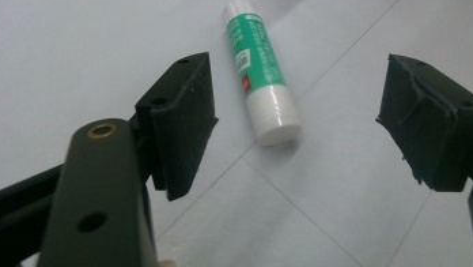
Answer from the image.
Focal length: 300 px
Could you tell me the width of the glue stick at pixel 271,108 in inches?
0.9
